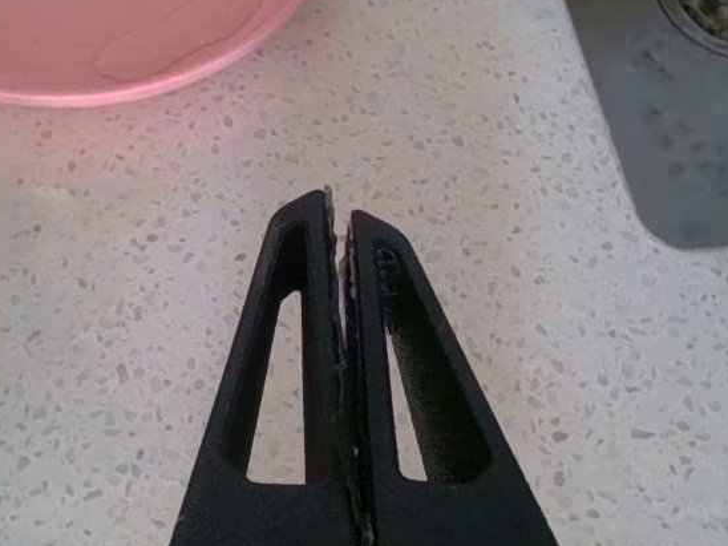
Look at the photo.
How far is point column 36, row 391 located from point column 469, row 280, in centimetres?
14.7
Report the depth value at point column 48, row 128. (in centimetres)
30.2
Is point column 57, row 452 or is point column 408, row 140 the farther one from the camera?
point column 408, row 140
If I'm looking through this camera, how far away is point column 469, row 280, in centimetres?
30.0
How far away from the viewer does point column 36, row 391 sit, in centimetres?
26.2
